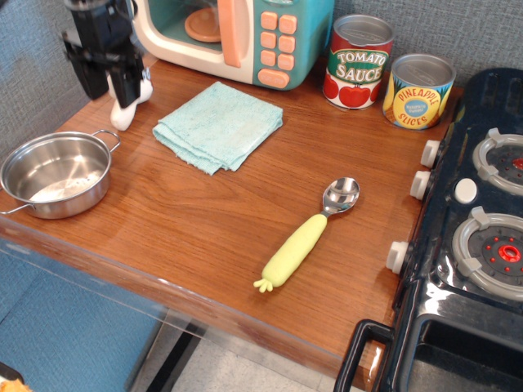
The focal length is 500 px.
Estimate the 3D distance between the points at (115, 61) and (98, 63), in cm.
1.8
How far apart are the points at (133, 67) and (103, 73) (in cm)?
6.5
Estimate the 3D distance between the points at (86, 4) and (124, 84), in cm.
7.7
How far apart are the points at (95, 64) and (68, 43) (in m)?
0.04
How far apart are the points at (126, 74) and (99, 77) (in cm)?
6.6
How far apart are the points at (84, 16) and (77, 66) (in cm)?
6.3
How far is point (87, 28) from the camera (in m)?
0.46
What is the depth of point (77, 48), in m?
0.50
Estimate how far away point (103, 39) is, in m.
0.46
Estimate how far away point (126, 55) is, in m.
0.46
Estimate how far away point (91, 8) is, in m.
0.44
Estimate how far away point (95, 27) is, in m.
0.45
